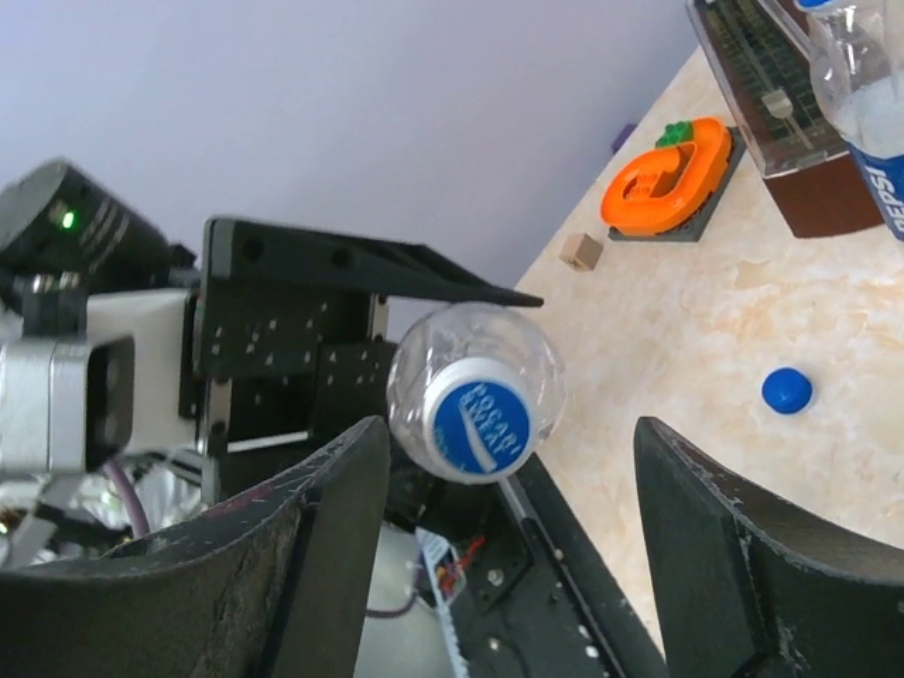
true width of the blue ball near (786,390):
30 millimeters
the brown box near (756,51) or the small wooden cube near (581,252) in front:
the brown box
